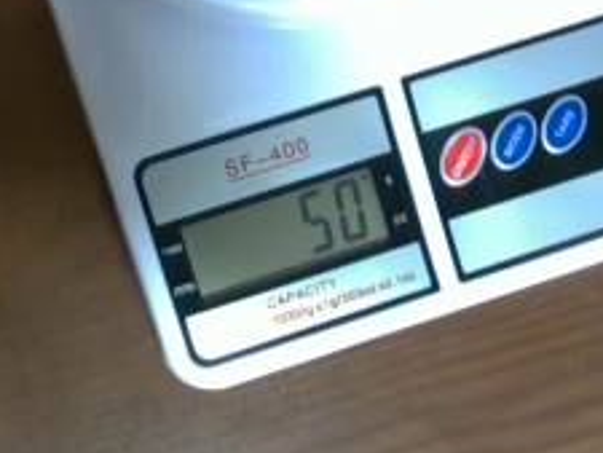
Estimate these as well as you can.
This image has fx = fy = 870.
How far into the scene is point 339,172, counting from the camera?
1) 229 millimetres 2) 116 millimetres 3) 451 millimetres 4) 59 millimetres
1)
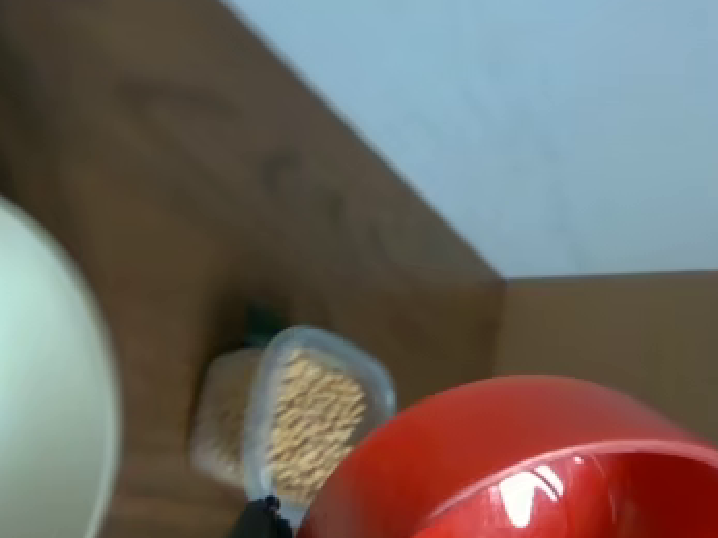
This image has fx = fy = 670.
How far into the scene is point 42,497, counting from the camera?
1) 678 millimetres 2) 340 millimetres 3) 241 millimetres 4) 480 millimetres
3)
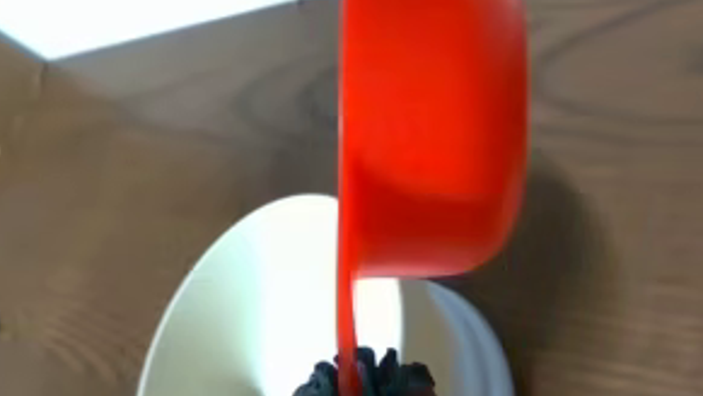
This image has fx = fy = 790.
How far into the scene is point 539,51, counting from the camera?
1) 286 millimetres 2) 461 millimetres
2)
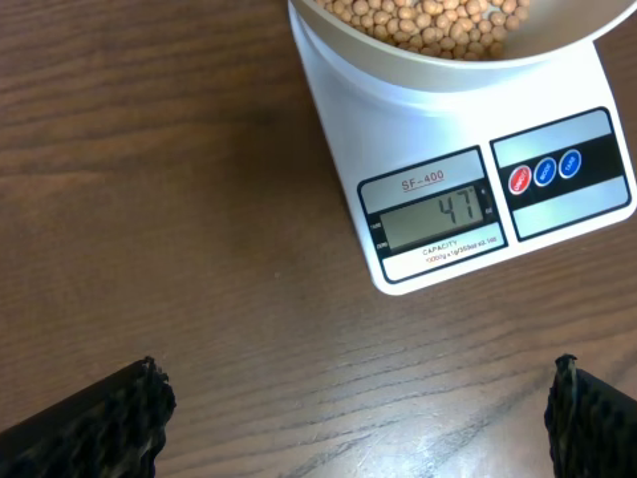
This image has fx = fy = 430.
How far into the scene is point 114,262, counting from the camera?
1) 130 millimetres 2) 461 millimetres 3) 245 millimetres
3)
